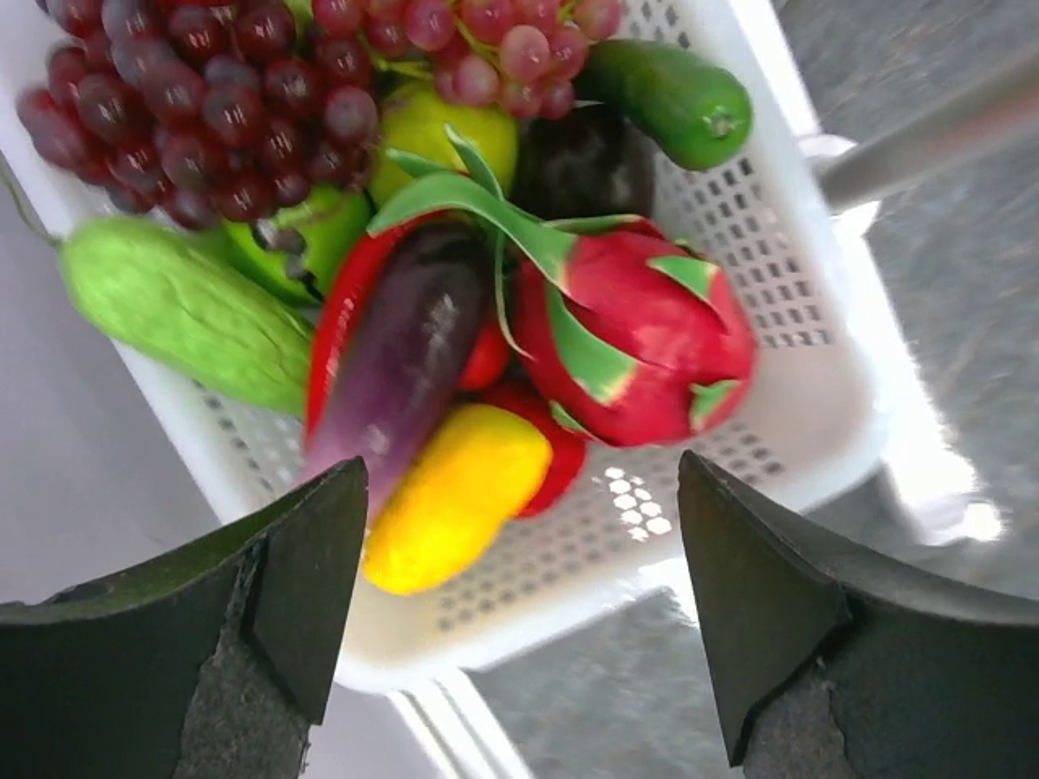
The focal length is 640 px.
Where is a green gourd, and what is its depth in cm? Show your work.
Position in the image: (150, 284)
Edges: (163, 362), (219, 253)
Apparent size = sqrt((219 - 163)^2 + (362 - 253)^2) = 123 px
Physical size ≈ 4.6 cm
Depth = focal length * physical size / apparent size = 640 * 4.6 / 123 = 23.9 cm
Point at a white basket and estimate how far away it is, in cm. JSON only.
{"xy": [806, 437], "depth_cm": 25.9}
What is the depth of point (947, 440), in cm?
33.7
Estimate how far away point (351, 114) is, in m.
0.227
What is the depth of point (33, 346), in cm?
32.6
